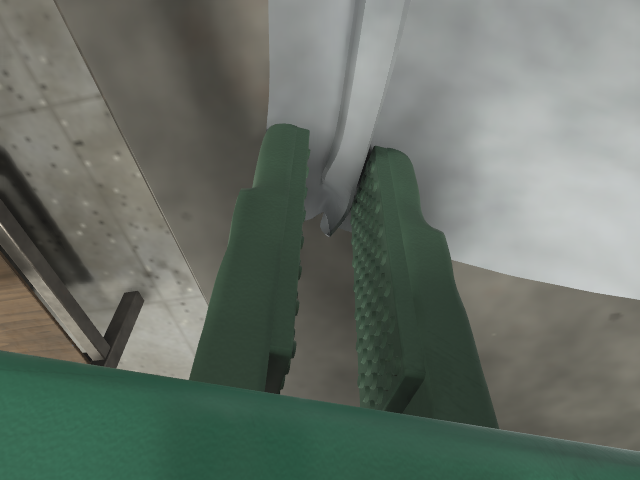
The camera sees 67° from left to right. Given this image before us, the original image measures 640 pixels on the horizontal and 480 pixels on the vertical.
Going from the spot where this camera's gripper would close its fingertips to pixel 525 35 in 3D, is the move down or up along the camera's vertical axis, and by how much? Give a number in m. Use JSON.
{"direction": "up", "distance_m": 0.017}

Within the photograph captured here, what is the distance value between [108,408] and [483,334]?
0.15m

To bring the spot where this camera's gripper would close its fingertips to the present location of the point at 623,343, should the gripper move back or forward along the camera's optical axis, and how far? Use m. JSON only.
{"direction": "forward", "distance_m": 0.032}

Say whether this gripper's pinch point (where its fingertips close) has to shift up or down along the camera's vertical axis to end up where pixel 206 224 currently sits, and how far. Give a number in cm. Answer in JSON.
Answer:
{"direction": "down", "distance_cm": 2.4}

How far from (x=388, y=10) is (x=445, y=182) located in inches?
2.06

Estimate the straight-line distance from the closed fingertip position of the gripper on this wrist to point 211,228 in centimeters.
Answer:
4.4

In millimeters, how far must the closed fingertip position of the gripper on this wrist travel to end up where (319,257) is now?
35

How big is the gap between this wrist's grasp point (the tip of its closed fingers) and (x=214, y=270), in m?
0.06

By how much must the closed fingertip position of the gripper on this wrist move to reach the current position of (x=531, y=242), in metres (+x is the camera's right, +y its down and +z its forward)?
(0.059, 0.029, 0.001)

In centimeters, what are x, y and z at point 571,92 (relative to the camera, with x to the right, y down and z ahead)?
(6.0, -3.5, 11.6)

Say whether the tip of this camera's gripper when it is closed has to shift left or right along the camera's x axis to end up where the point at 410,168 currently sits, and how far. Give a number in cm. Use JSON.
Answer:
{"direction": "right", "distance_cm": 1.9}

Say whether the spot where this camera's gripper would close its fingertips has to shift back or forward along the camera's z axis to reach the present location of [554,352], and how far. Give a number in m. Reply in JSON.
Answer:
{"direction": "forward", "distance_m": 0.036}

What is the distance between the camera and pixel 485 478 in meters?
0.05

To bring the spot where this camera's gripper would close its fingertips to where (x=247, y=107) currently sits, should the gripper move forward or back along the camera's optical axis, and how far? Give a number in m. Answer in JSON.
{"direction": "back", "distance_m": 0.021}

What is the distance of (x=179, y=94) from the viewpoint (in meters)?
0.12

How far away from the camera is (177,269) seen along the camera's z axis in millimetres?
1316

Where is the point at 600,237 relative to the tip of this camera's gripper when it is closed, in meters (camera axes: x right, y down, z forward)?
(0.080, 0.028, 0.001)

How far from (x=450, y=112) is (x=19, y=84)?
1131 mm

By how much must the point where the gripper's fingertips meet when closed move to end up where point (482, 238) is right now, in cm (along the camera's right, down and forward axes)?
(4.5, 2.8, 0.1)

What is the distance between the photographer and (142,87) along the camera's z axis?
0.12 meters
